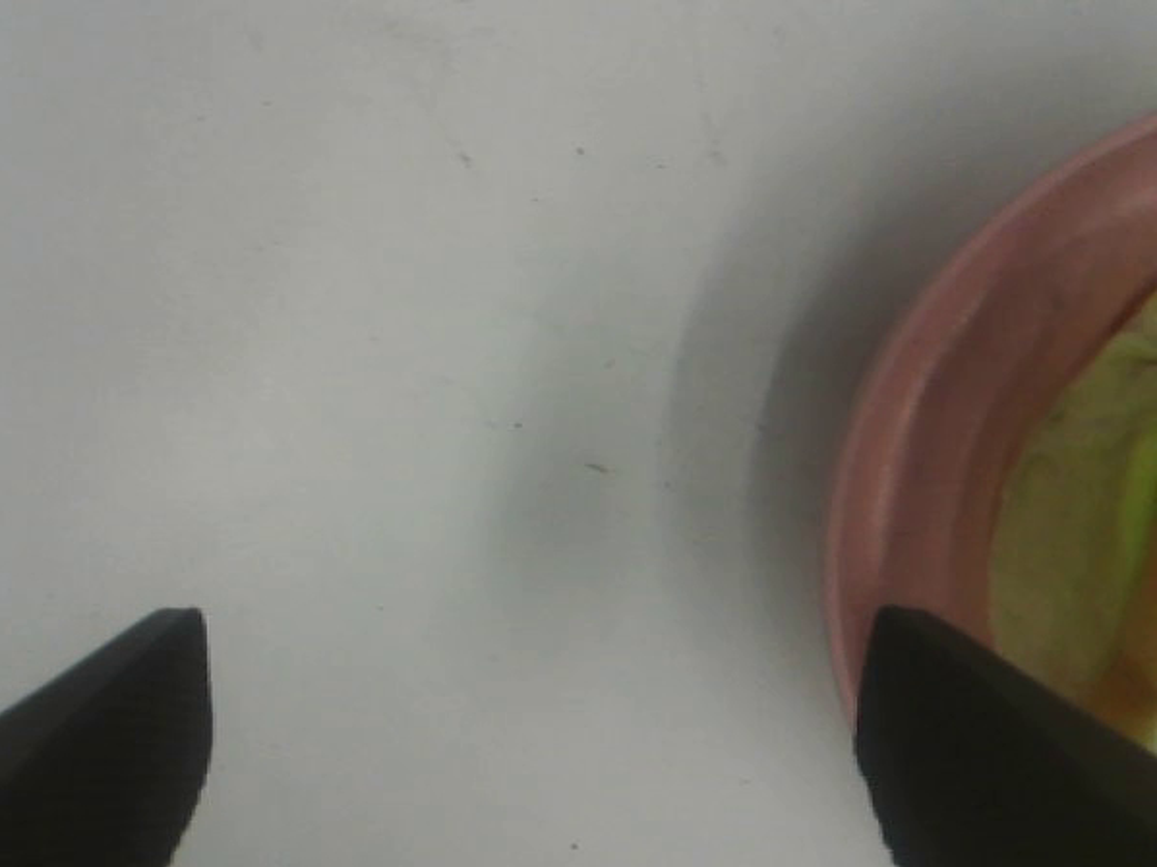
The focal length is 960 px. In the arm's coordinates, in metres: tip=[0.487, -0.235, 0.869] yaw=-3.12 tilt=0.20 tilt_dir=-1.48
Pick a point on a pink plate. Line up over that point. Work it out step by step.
Pink plate: pixel (1030, 298)
Spot straight below the gripper: (534, 470)
Gap right in the picture ≈ 0.115 m
Gap up in the picture ≈ 0.044 m
Picture right, in the arm's axes = (cos(yaw), sin(yaw)) = (cos(-3.12), sin(-3.12)) = (-1.000, -0.022)
Picture up, in the arm's axes = (-sin(yaw), cos(yaw)) = (0.022, -1.000)
Move = gap right × picture right + gap up × picture up = 0.115 × (-1.000, -0.022) + 0.044 × (0.022, -1.000) = (-0.114, -0.047) m
New position = tip + move = (0.487, -0.235) + (-0.114, -0.047) = (0.373, -0.282) m
Distance to move = √((-0.114)² + (-0.047)²) = 0.123 m
Lined up before moving (within 0.02 m)? 0.123 ≥ 0.02, so no
